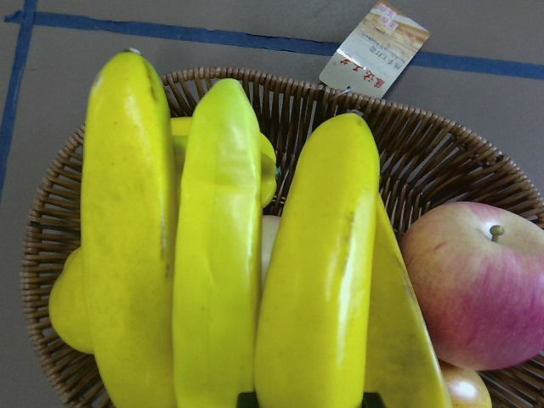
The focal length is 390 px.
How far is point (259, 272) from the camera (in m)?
0.146
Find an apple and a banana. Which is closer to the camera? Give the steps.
Apple: pixel (477, 278), depth ≈ 17.0 cm
Banana: pixel (310, 350), depth ≈ 12.3 cm
Comparison: 12.3 < 17.0
Answer: banana
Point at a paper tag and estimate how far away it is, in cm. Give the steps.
Position in the image: (367, 63)
Edges: (348, 35), (399, 75)
Span in pixels = sqrt((399 - 348)^2 + (75 - 35)^2) = 65 px
Physical span ≈ 4.2 cm
Distance = focal length * physical span / span in pixels = 390 * 4.2 / 65 = 25.2 cm
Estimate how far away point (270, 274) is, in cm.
13.8
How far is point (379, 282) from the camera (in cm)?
17.0
